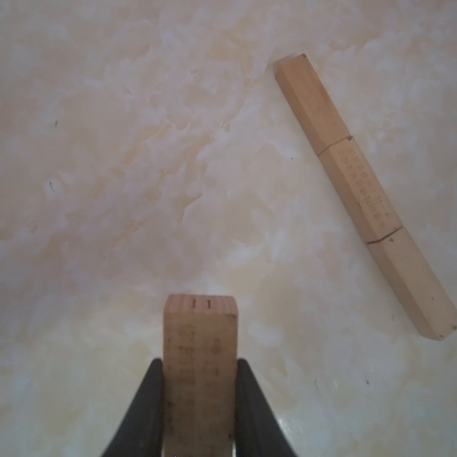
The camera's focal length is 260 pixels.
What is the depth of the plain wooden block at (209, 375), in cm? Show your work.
Actual size ≈ 2.3 cm
Edge pixels: (164, 375), (236, 376)
Size in pixels = √((236 - 164)² + (376 - 375)²) = 72 px
Depth = focal length × actual size / size in pixels = 260 × 2.3 / 72 = 8.3 cm
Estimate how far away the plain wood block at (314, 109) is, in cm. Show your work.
Actual size ≈ 7.5 cm
Edge pixels: (287, 60), (333, 144)
Size in pixels = √((333 - 287)² + (144 - 60)²) = 96 px
Depth = focal length × actual size / size in pixels = 260 × 7.5 / 96 = 20.3 cm
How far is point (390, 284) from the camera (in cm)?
19.8
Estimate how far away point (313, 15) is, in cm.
23.3
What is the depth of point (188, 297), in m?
0.095
